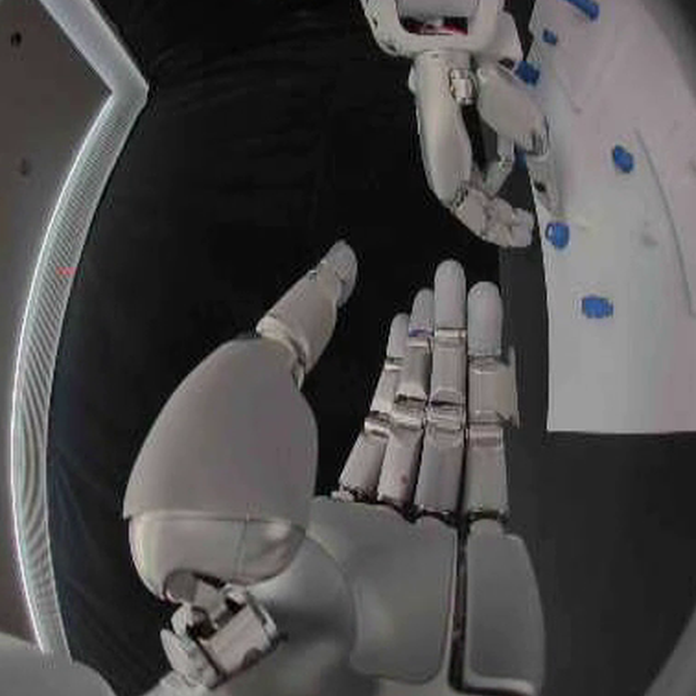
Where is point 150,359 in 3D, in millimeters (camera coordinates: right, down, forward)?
(-663, 29, 682)

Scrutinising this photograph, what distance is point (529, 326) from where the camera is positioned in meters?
0.30

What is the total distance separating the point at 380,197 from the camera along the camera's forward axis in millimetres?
612

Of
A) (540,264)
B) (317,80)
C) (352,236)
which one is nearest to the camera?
(540,264)

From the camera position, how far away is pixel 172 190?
0.83 metres

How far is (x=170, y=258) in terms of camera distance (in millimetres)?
751

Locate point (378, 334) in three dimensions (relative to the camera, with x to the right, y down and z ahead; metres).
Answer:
(0.069, -0.026, 0.572)

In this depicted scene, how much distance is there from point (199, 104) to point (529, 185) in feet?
4.91

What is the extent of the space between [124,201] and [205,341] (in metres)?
0.91

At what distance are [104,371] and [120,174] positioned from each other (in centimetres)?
95.4

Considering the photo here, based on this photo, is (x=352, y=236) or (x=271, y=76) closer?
(x=352, y=236)

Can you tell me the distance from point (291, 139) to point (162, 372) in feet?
2.63

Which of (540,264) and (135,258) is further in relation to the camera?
(135,258)

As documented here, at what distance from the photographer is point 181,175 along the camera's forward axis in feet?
2.75

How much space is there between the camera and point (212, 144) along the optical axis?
0.86 m

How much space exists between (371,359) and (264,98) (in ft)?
3.48

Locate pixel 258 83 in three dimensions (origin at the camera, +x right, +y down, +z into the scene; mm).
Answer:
(-405, -1035, 917)

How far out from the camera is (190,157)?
85.9 centimetres

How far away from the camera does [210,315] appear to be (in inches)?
27.07

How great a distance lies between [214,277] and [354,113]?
2.082 ft

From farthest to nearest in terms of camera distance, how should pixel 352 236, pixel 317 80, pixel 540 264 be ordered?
pixel 317 80 > pixel 352 236 > pixel 540 264

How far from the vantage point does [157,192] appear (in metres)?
0.84

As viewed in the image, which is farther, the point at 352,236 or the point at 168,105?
the point at 168,105
